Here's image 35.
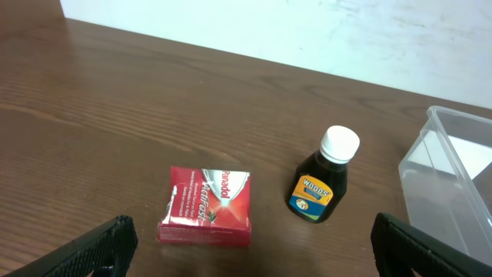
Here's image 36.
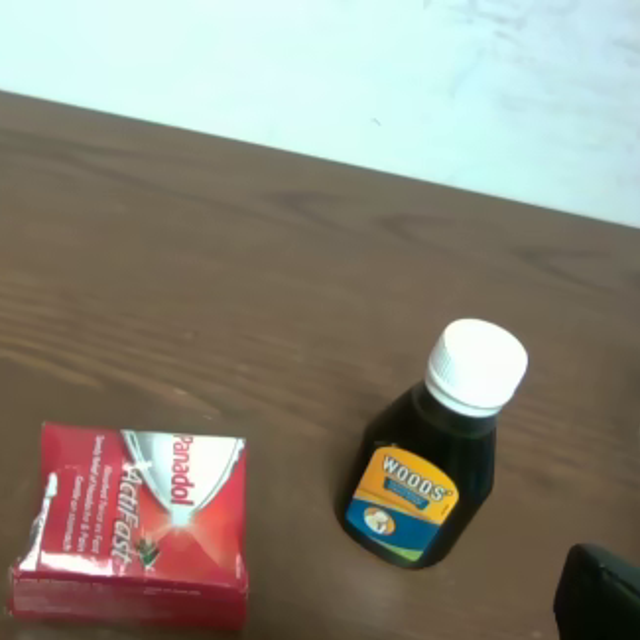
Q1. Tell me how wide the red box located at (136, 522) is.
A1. It measures about 7.7 cm.

